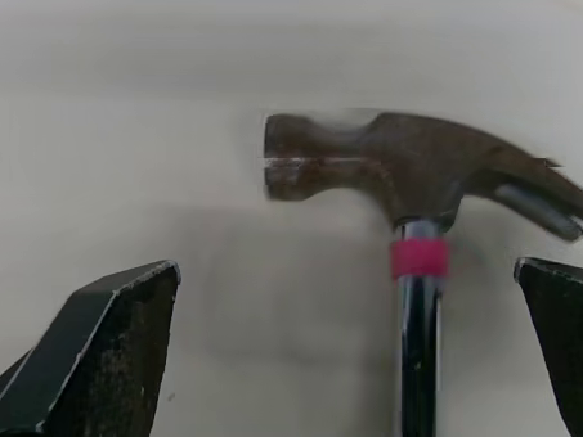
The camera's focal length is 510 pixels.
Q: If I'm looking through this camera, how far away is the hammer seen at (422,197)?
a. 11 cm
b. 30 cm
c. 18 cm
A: a
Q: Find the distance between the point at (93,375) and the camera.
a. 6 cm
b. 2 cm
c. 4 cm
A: a
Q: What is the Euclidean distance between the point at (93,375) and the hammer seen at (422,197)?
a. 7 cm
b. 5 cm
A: a
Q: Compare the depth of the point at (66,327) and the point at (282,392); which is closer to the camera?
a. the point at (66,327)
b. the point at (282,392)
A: a
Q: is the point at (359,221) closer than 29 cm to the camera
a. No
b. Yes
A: b
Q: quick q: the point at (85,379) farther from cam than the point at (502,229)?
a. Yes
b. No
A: b
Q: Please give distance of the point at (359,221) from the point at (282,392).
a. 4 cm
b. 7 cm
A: a
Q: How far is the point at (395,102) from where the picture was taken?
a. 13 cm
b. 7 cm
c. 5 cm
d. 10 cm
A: a
